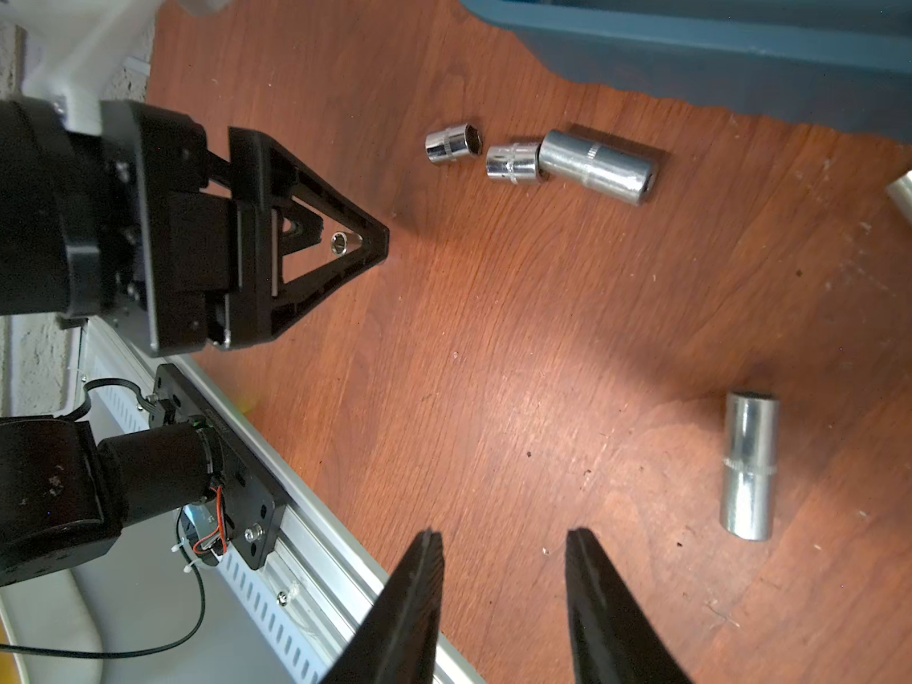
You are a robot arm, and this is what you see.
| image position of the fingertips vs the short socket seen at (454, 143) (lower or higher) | lower |
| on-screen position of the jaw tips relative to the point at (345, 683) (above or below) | above |
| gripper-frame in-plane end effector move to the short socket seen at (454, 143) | left 3.0 cm, then up 8.3 cm |
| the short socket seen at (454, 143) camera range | 18.8 cm |
